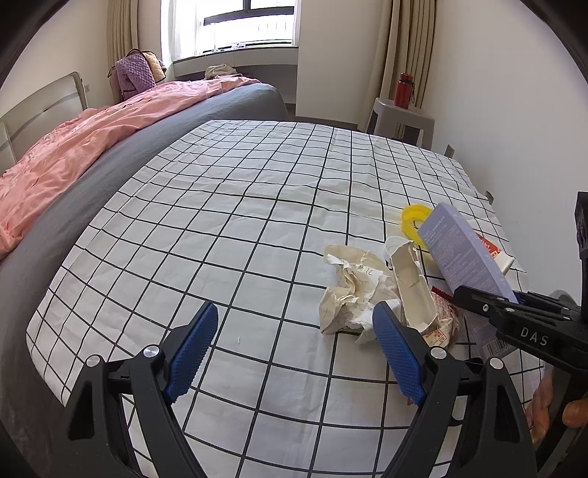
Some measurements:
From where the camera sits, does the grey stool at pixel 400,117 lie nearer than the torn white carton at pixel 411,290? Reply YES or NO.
NO
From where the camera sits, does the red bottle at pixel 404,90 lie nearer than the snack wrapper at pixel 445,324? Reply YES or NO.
NO
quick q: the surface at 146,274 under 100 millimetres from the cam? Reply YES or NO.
NO
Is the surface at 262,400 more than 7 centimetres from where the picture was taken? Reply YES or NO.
YES
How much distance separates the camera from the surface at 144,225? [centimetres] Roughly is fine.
25 centimetres
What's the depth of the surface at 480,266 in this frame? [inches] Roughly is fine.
5 inches
